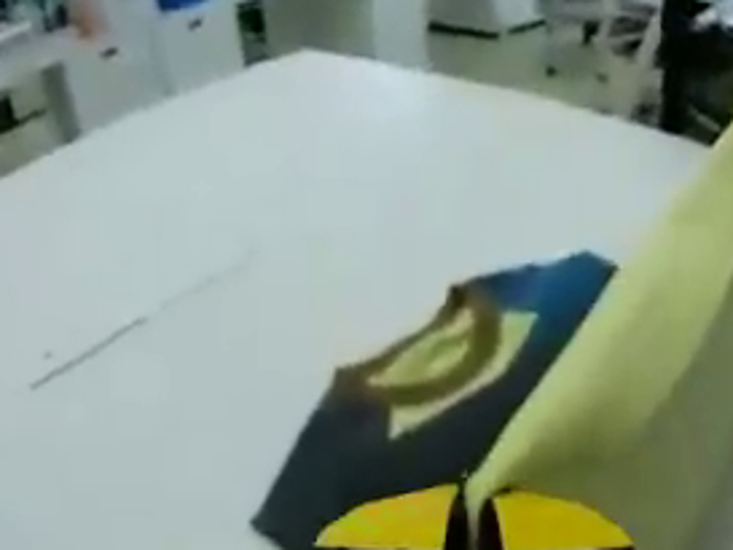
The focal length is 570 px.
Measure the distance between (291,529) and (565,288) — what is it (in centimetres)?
27.0

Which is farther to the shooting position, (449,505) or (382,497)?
(382,497)

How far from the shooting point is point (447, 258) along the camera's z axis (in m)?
0.49

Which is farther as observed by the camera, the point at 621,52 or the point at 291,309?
the point at 621,52

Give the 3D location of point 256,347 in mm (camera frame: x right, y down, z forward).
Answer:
(-85, 55, 430)

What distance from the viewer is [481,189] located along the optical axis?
1.906ft

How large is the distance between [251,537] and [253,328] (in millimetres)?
185

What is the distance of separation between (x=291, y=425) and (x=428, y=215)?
0.27 meters

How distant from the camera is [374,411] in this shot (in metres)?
0.36

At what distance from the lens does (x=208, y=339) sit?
0.45 m

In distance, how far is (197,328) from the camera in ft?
1.50

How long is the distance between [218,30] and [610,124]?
6.851 ft

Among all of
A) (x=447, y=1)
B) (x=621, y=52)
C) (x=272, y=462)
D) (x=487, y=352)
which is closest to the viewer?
(x=272, y=462)

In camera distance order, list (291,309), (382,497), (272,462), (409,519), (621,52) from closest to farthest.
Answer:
1. (409,519)
2. (382,497)
3. (272,462)
4. (291,309)
5. (621,52)

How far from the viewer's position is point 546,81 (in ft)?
10.11

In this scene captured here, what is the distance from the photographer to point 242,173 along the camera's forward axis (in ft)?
2.25

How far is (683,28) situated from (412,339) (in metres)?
0.67

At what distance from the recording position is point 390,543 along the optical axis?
0.09 m

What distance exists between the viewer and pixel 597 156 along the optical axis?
0.61 meters

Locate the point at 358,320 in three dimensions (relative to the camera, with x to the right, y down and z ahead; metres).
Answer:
(-0.007, 0.035, 0.440)

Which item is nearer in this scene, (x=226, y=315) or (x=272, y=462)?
(x=272, y=462)

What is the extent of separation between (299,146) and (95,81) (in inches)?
69.35

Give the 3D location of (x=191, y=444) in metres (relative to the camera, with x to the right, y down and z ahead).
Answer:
(-0.120, 0.112, 0.360)
